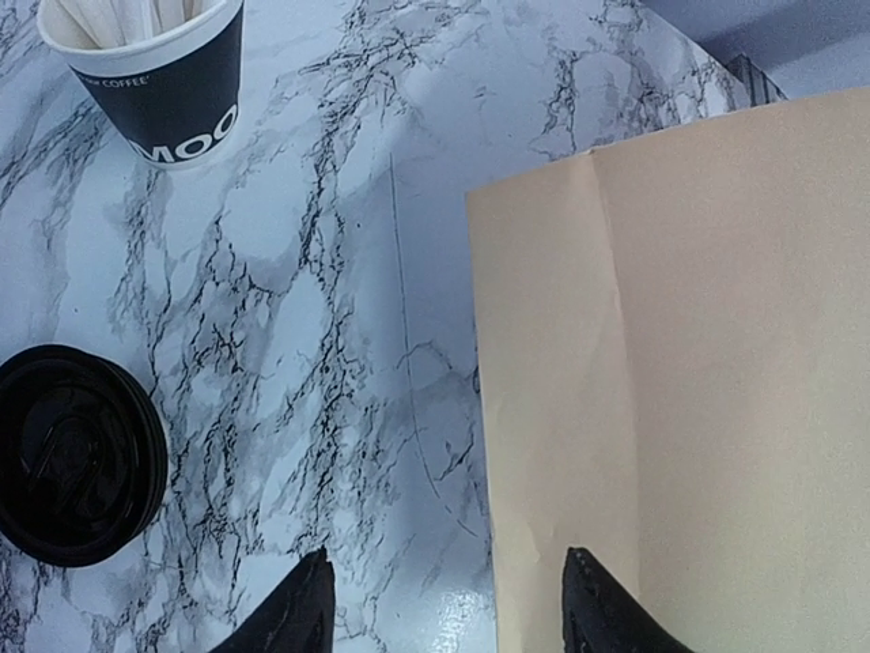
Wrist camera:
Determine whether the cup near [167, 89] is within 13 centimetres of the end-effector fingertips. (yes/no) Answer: No.
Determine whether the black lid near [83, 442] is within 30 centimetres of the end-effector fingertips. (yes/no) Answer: Yes.
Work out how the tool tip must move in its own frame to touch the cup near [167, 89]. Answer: 10.9 centimetres left, then 11.6 centimetres up, then 10.4 centimetres forward.
